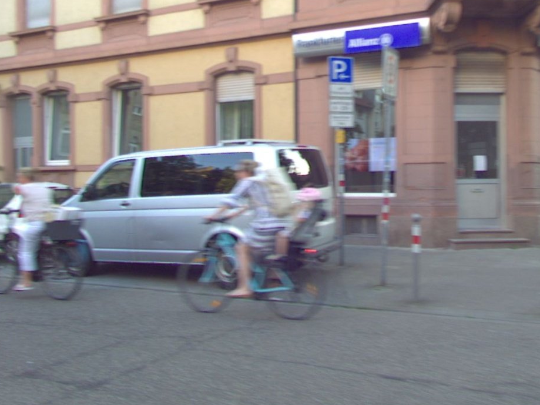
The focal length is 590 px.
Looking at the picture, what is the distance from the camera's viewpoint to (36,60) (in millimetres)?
17136

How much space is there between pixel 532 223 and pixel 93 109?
448 inches

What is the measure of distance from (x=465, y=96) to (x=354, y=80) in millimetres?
3108

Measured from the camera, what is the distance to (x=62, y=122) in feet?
58.9

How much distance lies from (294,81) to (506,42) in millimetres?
4515

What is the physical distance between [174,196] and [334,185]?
3280 mm

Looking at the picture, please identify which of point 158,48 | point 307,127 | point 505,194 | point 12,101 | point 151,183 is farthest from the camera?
point 12,101

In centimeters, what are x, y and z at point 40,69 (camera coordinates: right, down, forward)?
(-635, -364, 1705)

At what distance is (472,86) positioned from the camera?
1118 centimetres

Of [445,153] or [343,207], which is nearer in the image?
[343,207]

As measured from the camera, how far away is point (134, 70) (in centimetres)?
1530

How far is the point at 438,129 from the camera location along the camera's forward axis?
1098 cm

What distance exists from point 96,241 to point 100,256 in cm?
22

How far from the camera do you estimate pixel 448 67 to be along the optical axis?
10.9m

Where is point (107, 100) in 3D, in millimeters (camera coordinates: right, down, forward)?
(-4190, -2616, 15824)

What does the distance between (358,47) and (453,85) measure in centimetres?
198

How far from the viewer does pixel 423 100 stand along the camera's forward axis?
11.1 meters

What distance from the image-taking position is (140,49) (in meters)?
14.9

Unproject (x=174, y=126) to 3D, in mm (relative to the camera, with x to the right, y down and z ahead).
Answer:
(-2295, -1813, 14660)

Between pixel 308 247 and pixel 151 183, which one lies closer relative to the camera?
pixel 308 247

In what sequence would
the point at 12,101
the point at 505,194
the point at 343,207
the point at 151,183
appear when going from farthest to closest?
the point at 12,101 > the point at 505,194 > the point at 151,183 > the point at 343,207

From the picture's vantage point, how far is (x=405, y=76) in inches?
443

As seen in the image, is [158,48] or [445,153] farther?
[158,48]
